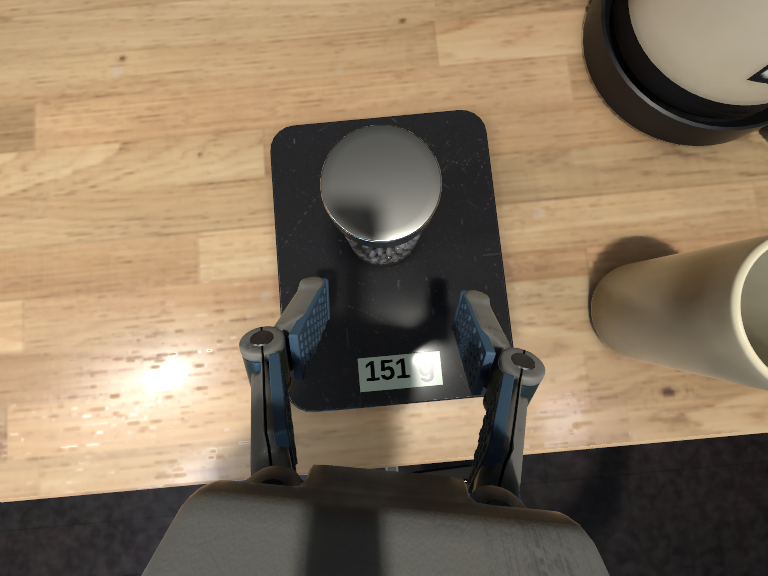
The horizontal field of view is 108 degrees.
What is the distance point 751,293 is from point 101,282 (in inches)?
18.39

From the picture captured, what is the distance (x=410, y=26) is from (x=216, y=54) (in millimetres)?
170

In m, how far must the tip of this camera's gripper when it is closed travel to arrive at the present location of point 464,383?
0.102

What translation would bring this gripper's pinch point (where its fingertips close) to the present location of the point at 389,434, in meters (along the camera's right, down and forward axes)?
(0.000, 0.101, 0.081)

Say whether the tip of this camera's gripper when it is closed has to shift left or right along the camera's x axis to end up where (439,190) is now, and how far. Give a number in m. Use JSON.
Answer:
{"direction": "right", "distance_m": 0.021}

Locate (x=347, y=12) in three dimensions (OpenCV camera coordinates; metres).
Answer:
(-0.032, -0.241, 0.243)

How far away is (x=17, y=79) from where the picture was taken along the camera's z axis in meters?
0.241

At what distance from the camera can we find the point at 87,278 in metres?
0.227

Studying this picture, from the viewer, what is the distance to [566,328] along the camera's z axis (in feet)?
0.726

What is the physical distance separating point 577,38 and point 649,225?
172mm

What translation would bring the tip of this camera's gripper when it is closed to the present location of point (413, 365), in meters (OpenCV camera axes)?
(0.018, 0.043, 0.066)

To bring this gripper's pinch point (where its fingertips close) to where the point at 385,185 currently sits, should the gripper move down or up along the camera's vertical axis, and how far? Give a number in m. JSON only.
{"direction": "up", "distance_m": 0.060}

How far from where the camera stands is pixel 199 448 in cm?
21.7

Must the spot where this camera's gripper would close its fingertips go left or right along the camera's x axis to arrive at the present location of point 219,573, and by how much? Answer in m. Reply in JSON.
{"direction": "left", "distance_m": 0.027}

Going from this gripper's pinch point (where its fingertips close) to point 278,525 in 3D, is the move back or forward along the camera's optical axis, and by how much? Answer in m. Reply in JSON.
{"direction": "back", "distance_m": 0.092}

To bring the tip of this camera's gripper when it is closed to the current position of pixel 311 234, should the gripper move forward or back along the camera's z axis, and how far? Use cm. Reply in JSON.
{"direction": "forward", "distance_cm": 7.5}

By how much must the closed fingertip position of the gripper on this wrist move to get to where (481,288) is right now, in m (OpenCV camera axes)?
(0.069, -0.013, 0.070)

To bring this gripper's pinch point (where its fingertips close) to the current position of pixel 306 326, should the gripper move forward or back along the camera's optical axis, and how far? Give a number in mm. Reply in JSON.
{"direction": "back", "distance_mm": 25}

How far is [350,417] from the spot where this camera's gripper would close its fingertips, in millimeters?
124

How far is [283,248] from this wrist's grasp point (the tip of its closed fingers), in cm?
11.7
